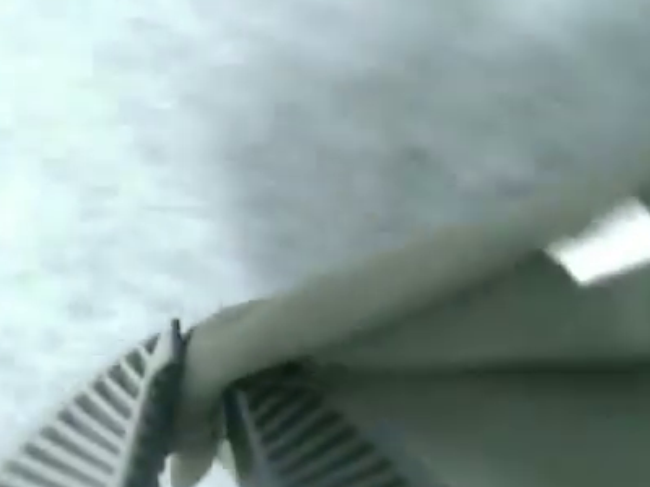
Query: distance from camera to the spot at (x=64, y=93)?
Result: Maybe 192 millimetres.
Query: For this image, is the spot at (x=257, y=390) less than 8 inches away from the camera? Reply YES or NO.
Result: YES
